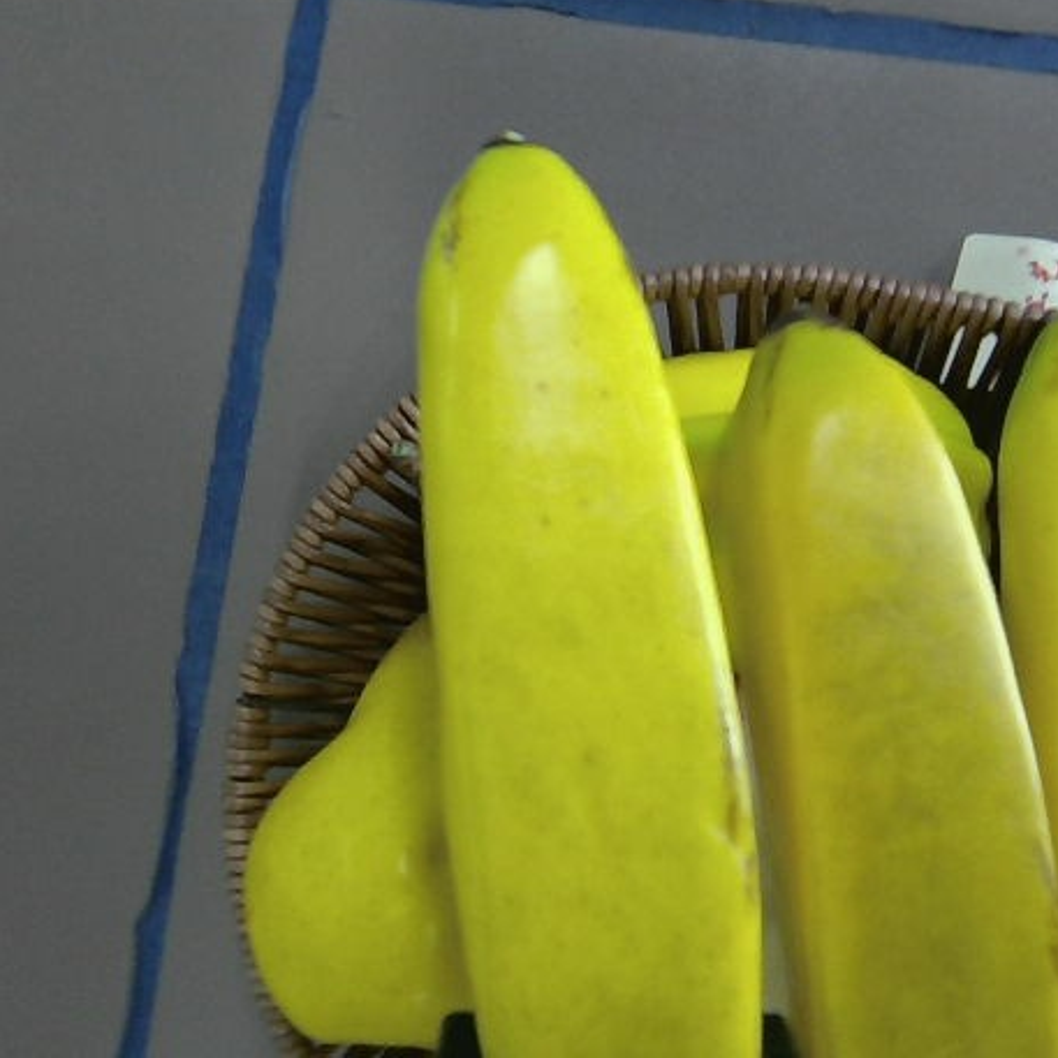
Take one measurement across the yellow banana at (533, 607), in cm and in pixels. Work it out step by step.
True span ≈ 3.7 cm
Edges: (433, 615), (714, 594)
Span in pixels = √((714 − 433)² + (615 − 594)²) = 282 px
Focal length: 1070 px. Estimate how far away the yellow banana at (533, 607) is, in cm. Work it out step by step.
Depth = focal length × true span ÷ span in pixels = 1070 × 3.7 ÷ 282 = 14.0 cm
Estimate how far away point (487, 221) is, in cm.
14.9
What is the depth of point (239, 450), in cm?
28.5
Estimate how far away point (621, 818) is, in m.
0.127
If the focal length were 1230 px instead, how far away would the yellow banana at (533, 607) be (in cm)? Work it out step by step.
Depth = focal length × true span ÷ span in pixels = 1230 × 3.7 ÷ 282 = 16.1 cm
